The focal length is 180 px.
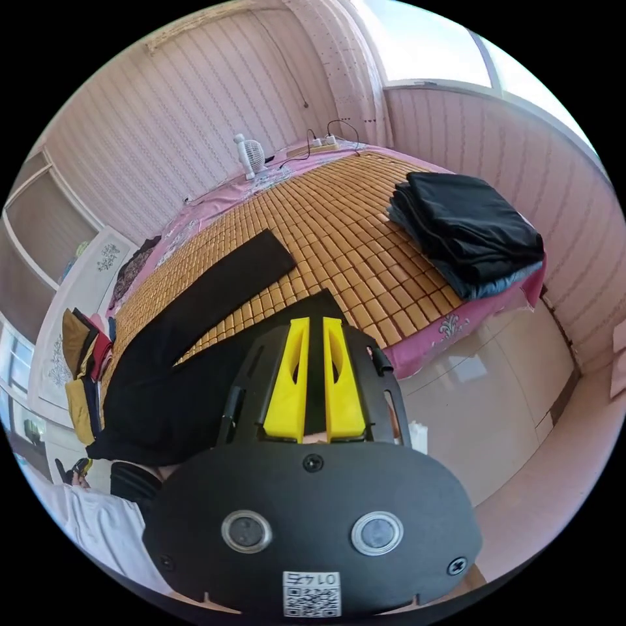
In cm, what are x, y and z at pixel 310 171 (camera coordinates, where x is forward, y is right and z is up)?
(69.7, -2.0, 70.0)

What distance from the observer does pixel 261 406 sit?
6.5cm

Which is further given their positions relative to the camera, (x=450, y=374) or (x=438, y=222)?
(x=450, y=374)

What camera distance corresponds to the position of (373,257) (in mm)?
327

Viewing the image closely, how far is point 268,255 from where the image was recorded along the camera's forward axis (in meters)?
0.428

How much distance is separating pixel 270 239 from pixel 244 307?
0.702 ft

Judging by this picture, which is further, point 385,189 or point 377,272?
point 385,189

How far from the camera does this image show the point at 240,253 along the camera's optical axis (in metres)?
0.482

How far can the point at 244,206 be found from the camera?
2.302 ft

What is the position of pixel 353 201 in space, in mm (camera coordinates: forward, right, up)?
(452, 111, 338)

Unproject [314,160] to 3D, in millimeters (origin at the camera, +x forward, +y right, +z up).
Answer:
(788, 2, 879)

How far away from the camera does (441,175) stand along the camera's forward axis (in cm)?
25.6

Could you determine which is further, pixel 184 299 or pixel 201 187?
pixel 201 187

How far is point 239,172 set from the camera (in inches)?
48.52

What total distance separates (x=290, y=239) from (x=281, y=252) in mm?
52

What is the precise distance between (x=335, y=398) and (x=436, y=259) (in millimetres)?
295

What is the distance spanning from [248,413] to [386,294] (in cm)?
27.5

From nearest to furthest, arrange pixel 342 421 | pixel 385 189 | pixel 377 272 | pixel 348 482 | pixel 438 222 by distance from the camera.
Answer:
pixel 348 482 < pixel 342 421 < pixel 438 222 < pixel 377 272 < pixel 385 189

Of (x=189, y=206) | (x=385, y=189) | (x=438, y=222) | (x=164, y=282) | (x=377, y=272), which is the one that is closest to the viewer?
(x=438, y=222)

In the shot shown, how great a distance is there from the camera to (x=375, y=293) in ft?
0.952

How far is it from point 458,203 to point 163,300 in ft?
2.998

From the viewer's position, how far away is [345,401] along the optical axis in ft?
0.222

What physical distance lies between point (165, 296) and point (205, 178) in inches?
60.83
